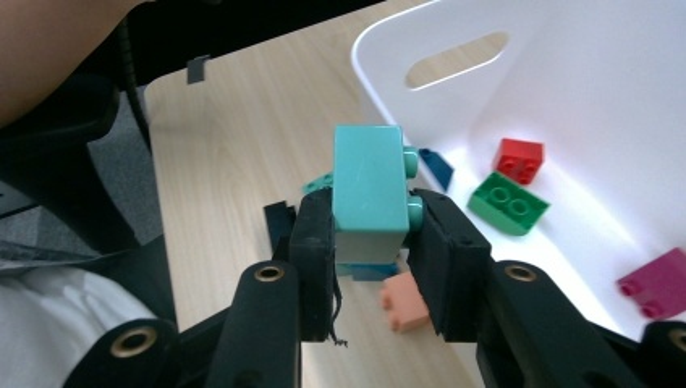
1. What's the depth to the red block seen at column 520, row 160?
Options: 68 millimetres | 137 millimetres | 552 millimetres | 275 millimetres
275 millimetres
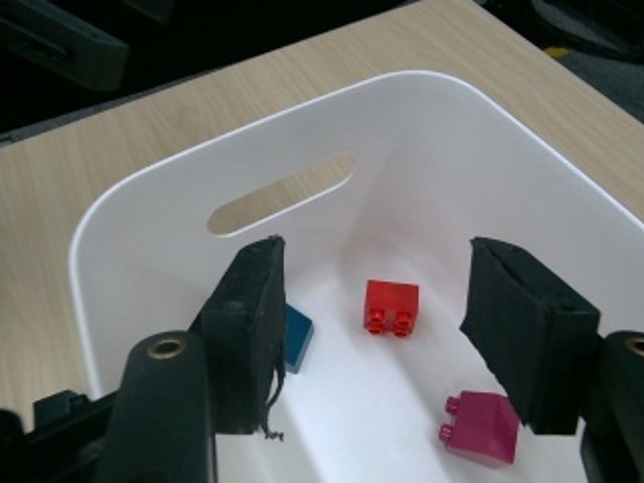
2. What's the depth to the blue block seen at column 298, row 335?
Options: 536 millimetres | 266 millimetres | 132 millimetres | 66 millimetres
266 millimetres
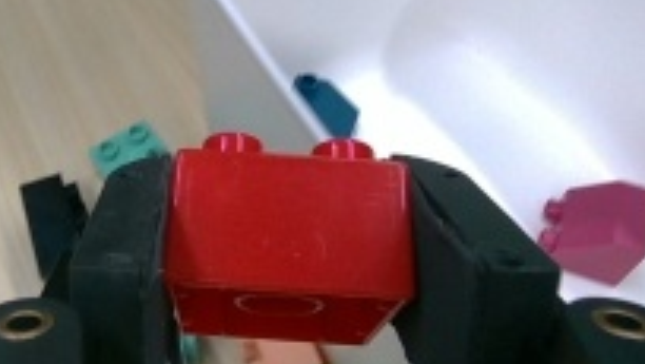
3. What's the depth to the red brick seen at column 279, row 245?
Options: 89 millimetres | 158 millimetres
89 millimetres
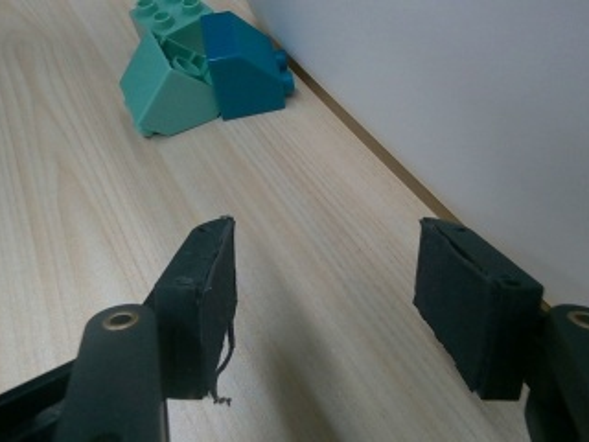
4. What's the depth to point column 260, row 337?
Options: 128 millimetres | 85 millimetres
128 millimetres
